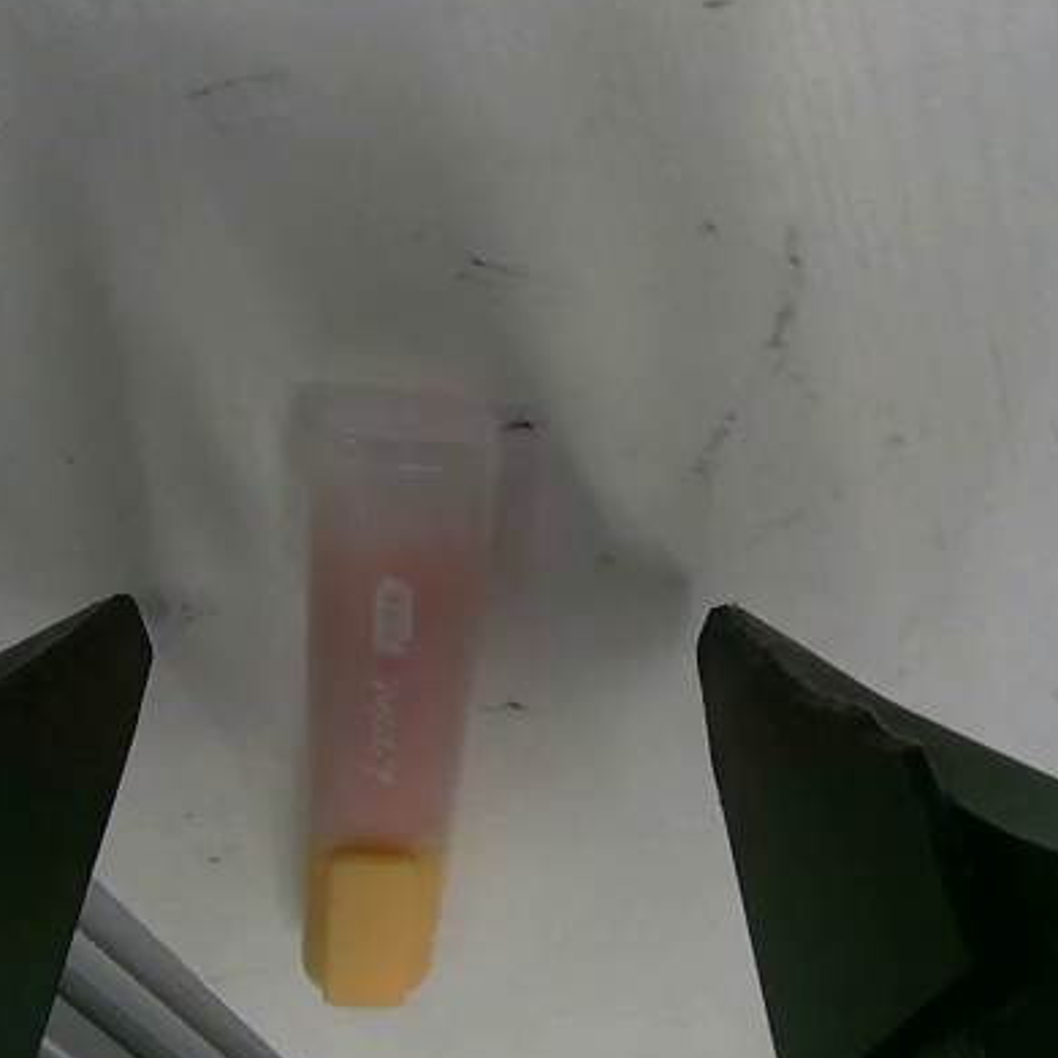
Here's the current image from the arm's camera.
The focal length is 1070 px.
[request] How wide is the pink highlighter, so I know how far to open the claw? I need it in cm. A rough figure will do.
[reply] 2 cm
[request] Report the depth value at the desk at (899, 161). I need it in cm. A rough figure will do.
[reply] 12 cm
